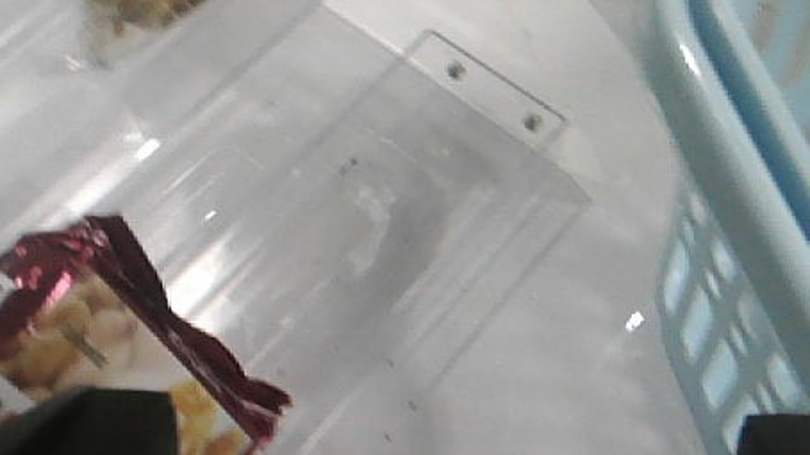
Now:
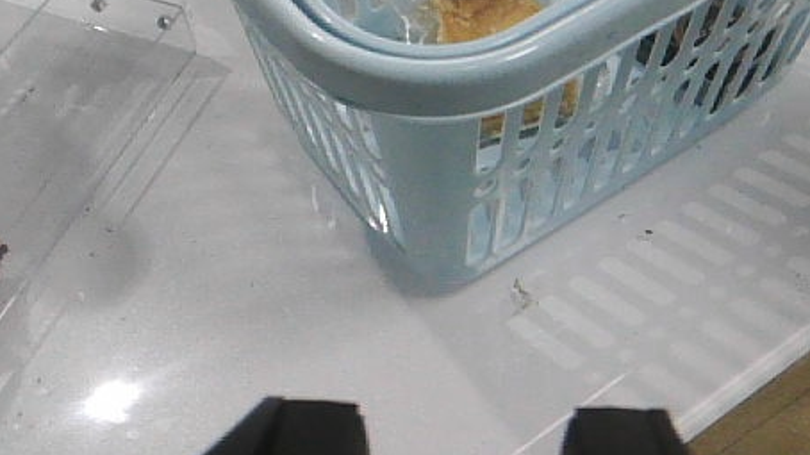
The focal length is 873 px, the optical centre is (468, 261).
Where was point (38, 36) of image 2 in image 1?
[375, 82]
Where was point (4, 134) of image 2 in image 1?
[312, 214]
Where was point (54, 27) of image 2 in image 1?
[396, 75]
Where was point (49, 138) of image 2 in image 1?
[362, 237]
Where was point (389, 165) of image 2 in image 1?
out of view
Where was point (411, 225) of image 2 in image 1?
out of view
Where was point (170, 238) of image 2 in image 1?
[481, 437]
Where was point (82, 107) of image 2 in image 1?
[409, 204]
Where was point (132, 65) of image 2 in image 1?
[479, 159]
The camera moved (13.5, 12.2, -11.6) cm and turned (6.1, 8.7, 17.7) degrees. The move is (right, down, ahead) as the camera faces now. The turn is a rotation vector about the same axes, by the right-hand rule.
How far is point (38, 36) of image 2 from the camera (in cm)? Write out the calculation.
Same point in image 1: (375, 82)
Lens distortion: small
Without the rotation = (375, 82) rotated by (-6.1, -8.7, -17.7) degrees = (205, 229)
Disparity in y = 229 - 36 = 193 px
Pixels from centre = 229 - 261 = -32 px
Depth = (focal length × move down - pixels from centre × move ahead) / disparity = (873 × 12.2 - (-32) × (-11.6)) / 193 = (10650.6 - 371.2) / 193 = 10279.4 / 193 = 53.3 cm
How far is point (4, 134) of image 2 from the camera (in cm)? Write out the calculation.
Same point in image 1: (312, 214)
Lens distortion: small
Without the rotation = (312, 214) rotated by (-6.1, -8.7, -17.7) degrees = (179, 379)
Disparity in y = 379 - 134 = 245 px
Pixels from centre = 379 - 261 = 118 px
Depth = (focal length × move down - pixels from centre × move ahead) / disparity = (873 × 12.2 - 118 × (-11.6)) / 245 = (10650.6 - (-1368.8)) / 245 = 12019.4 / 245 = 49.1 cm
